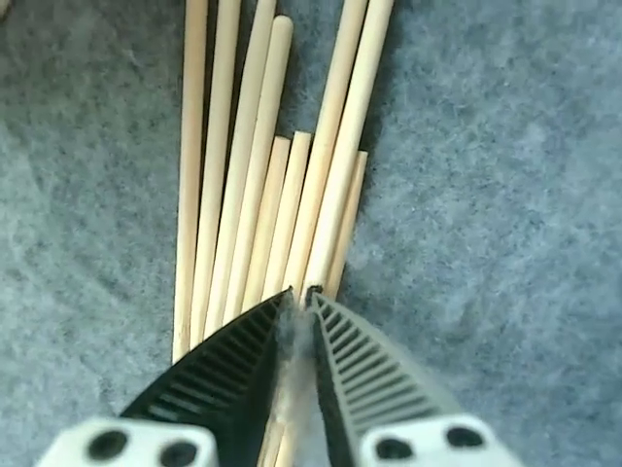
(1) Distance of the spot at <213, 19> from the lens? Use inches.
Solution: Looks like 4.7 in.
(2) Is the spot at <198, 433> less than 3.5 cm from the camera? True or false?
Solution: false
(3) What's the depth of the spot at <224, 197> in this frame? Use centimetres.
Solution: That's 13.1 cm.
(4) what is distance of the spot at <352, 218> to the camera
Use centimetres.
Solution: 12.7 cm.
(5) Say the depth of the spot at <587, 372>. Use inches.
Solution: It's 5.1 in away.
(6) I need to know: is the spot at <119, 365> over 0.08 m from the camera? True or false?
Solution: true
